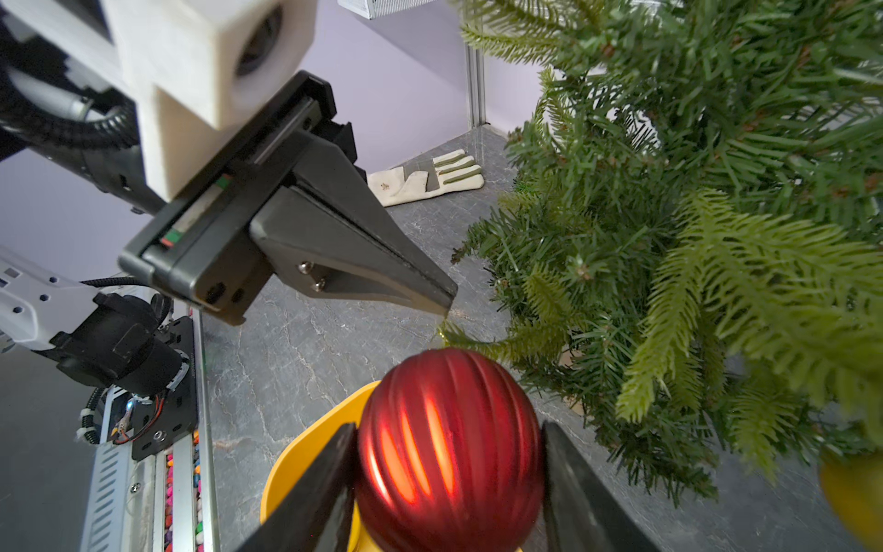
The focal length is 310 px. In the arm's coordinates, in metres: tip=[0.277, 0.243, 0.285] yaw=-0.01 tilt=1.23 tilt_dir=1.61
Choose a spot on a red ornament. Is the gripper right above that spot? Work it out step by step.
Red ornament: pixel (448, 458)
Spot straight below the gripper: (445, 445)
Error right in the picture ~ 0.004 m
Error up in the picture ~ -0.010 m
Picture right, in the arm's axes = (cos(yaw), sin(yaw)) = (cos(-0.01), sin(-0.01)) = (1.000, -0.010)
Picture up, in the arm's axes = (-sin(yaw), cos(yaw)) = (0.010, 1.000)
Move = error right * picture right + error up * picture up = 0.004 * (1.000, -0.010) + (-0.010) * (0.010, 1.000) = (0.004, -0.010) m
New position = tip + move = (0.277, 0.243) + (0.004, -0.010) = (0.281, 0.233) m
Length of the move = sqrt(0.004**2 + (-0.010)**2) = 0.011 m
Lined up (within 0.02 m)? 0.011 < 0.02, so yes
